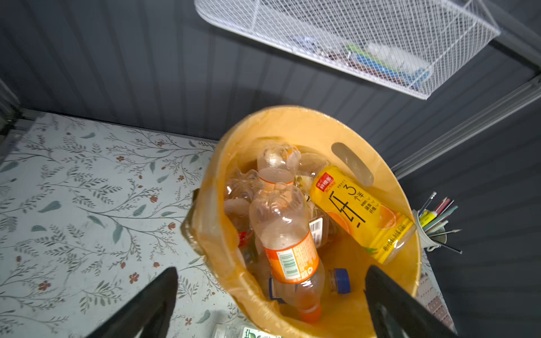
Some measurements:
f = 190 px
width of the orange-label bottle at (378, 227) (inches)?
About 2.1 inches
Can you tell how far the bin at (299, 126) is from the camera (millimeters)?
About 307 millimeters
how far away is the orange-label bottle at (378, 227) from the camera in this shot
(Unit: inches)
About 8.7 inches
